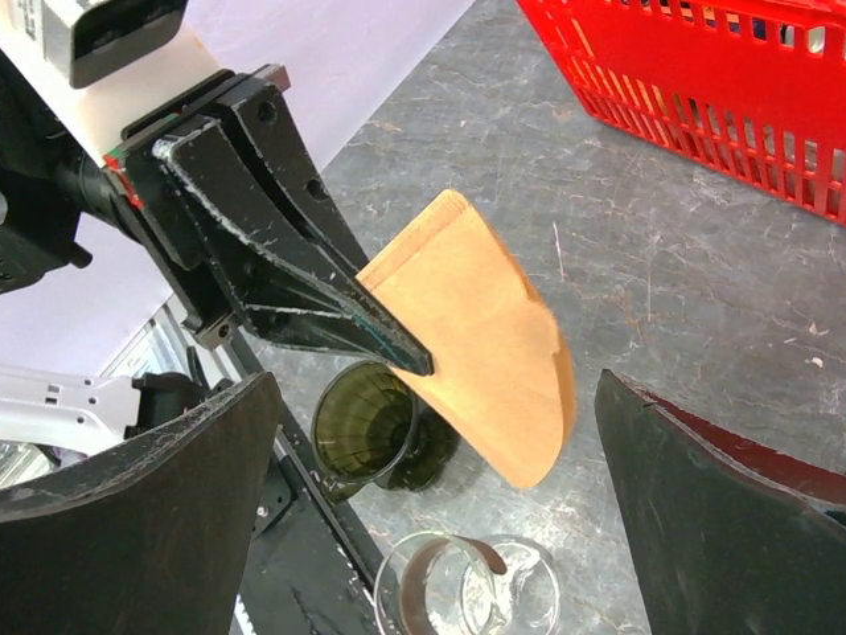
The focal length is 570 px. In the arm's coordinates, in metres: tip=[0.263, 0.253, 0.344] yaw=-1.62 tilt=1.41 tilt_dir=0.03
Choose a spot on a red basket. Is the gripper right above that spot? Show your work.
Red basket: at (832, 98)
Spot straight below the gripper: (547, 467)
Gap right in the picture ~ 0.162 m
Gap up in the picture ~ 0.198 m
Picture right, in the arm's axes = (cos(yaw), sin(yaw)) = (cos(-1.62), sin(-1.62)) = (-0.049, -0.999)
Picture up, in the arm's axes = (-sin(yaw), cos(yaw)) = (0.999, -0.049)
Move = gap right * picture right + gap up * picture up = 0.162 * (-0.049, -0.999) + 0.198 * (0.999, -0.049) = (0.190, -0.172) m
New position = tip + move = (0.263, 0.253) + (0.190, -0.172) = (0.453, 0.081) m
Distance to move = sqrt(0.190**2 + (-0.172)**2) = 0.256 m
Lined up (within 0.02 m)? 0.256 >= 0.02, so no
